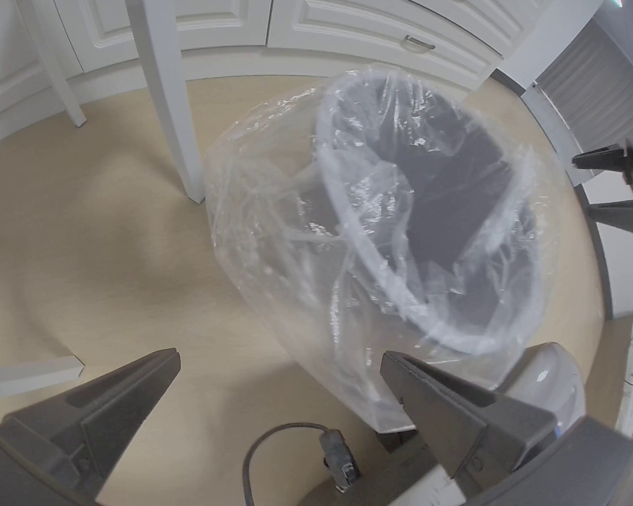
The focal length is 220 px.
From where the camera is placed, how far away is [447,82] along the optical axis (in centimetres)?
60.2

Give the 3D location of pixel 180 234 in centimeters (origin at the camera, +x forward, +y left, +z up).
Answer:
(29.6, 20.4, 2.8)

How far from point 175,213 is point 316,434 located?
40.4 centimetres

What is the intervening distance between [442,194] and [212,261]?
313 millimetres

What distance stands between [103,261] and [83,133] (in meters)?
0.313

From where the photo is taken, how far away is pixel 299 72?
1.539 feet

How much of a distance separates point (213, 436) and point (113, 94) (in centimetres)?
71.5

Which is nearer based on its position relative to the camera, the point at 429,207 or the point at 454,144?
the point at 454,144

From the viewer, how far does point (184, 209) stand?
30.7 cm

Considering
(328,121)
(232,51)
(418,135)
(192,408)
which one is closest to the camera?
(328,121)

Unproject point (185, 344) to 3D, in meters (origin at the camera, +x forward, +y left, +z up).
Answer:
(0.260, 0.175, -0.129)

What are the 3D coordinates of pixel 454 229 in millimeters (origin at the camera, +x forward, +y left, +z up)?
(231, -153, 24)

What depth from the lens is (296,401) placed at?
288 mm

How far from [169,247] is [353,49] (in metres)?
0.609

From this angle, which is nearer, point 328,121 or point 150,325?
point 328,121

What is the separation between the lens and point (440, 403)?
0.058 m

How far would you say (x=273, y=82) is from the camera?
448 millimetres

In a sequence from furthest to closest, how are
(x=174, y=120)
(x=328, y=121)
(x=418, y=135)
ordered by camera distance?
(x=418, y=135), (x=174, y=120), (x=328, y=121)

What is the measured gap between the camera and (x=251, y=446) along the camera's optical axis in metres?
0.249

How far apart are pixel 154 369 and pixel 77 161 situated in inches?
19.22

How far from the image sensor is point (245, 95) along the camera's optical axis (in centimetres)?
41.1

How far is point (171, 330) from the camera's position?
10.17 inches

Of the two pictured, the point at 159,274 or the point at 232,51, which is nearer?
the point at 159,274
